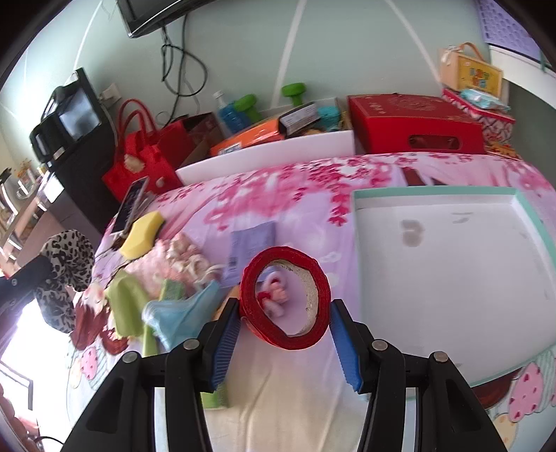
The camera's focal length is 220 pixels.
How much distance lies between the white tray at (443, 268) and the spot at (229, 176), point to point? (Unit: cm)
About 43.7 cm apart.
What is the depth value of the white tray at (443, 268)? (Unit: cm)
17.8 cm from the camera.
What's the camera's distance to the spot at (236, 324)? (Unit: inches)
The camera is 4.1 in from the spot at (236, 324).
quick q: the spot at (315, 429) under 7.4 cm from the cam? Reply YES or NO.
NO.
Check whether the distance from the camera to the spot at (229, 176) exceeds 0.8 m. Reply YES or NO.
NO.
